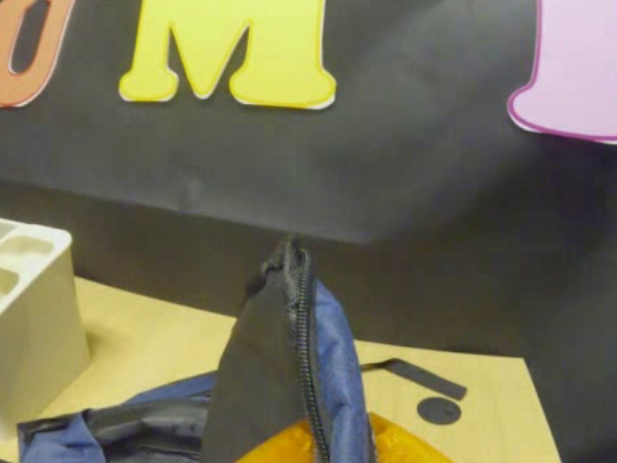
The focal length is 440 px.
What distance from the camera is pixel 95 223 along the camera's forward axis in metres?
0.693

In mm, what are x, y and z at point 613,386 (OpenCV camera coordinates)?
(446, 251, 489)

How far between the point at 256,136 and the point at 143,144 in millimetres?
193

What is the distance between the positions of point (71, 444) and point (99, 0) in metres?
0.753

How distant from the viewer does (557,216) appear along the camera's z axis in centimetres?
47.2

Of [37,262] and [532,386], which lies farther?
[532,386]

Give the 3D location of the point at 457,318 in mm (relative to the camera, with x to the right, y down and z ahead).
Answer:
(208, 135, 575)

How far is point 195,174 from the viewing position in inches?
23.95

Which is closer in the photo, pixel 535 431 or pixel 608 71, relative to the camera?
pixel 608 71

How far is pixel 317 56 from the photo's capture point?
51.6cm

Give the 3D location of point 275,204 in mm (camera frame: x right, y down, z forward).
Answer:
(-44, -41, 580)

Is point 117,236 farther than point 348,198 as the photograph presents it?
Yes

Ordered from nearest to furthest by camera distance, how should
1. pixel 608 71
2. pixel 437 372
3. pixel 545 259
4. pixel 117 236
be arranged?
1. pixel 608 71
2. pixel 545 259
3. pixel 437 372
4. pixel 117 236

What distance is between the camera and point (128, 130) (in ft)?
2.066

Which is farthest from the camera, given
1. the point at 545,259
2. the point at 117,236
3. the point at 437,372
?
the point at 117,236

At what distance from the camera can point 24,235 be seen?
0.474 meters

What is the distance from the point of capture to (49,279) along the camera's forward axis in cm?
42.5

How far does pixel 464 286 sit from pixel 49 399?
554mm

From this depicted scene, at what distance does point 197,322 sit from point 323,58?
0.470 metres

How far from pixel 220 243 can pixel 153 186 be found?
14.7cm

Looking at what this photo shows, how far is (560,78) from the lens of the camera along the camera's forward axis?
1.340ft

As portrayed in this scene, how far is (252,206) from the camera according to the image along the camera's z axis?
59.1 centimetres

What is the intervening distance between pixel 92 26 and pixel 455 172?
0.651 meters
